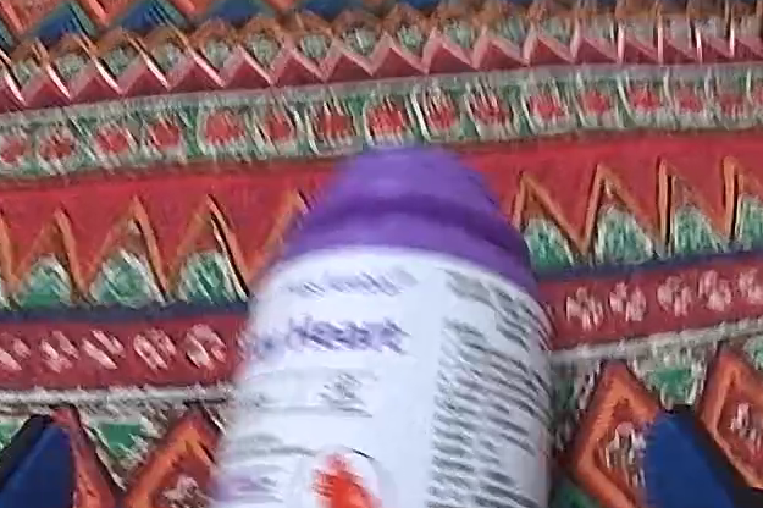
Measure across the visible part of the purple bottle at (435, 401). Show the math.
Real span ≈ 5.5 cm
Opposite edges: (235, 385), (548, 410)
Apparent span = √((548 - 235)² + (410 - 385)²) = 314 px
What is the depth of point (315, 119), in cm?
24.1
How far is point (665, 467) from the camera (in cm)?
10.5
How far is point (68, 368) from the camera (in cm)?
18.7
